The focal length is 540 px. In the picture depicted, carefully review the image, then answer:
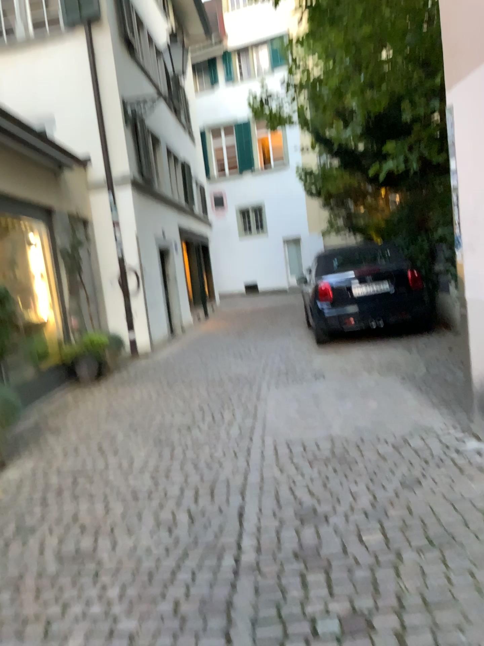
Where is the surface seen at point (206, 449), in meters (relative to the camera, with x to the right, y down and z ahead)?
(-0.25, 0.96, 3.87)

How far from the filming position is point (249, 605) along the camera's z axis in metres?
2.06

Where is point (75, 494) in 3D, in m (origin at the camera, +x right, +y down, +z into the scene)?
(-1.00, 1.08, 3.26)

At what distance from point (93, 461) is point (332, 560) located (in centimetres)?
207

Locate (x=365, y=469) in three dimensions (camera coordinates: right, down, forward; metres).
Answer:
(0.73, 0.90, 3.16)

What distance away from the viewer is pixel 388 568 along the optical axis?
2164 mm

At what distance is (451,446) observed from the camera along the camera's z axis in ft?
10.9

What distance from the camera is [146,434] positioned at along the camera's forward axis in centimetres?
432

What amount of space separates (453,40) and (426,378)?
2.90 meters

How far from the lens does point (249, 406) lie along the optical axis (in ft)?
16.0

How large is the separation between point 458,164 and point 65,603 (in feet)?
10.1

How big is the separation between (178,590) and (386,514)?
3.42 feet

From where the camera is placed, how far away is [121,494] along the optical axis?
10.5 feet

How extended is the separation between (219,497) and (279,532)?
0.56 meters

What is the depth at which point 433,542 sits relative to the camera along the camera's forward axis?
7.56 feet

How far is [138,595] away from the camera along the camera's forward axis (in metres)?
2.18

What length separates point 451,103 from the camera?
3258mm
